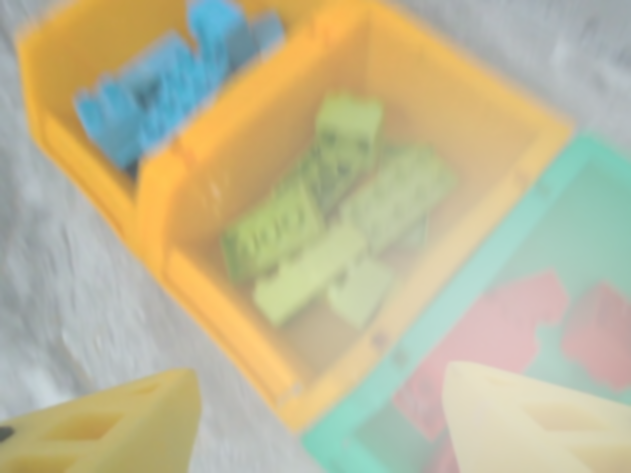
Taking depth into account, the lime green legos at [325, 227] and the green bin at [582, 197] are 12.2 cm apart.
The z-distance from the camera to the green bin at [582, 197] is 17.3 cm.
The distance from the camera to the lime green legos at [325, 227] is 20.9 cm.
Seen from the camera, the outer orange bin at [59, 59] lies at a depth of 21.5 cm.
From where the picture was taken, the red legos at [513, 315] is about 17.5 cm away.
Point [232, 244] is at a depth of 22.4 cm.
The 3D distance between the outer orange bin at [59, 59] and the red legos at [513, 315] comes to 27.4 cm.
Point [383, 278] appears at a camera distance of 19.3 cm.
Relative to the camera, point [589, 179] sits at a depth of 16.4 cm.
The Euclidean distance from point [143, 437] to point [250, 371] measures 12.3 cm.
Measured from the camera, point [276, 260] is 20.7 cm away.
